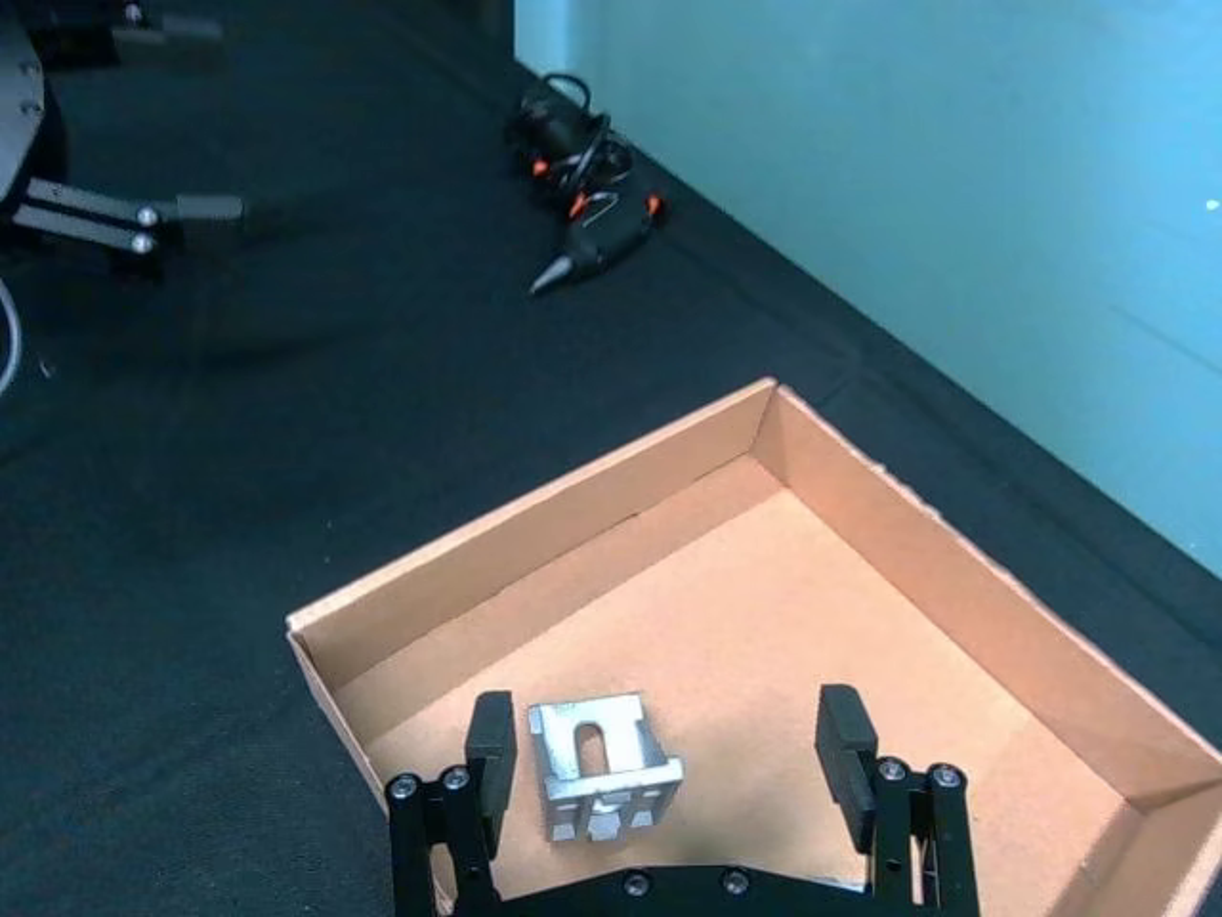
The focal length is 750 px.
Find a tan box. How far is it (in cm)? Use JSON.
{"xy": [732, 564], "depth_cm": 28.8}
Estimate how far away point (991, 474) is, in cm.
34.4
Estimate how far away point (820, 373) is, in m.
0.374
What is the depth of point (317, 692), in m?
0.212
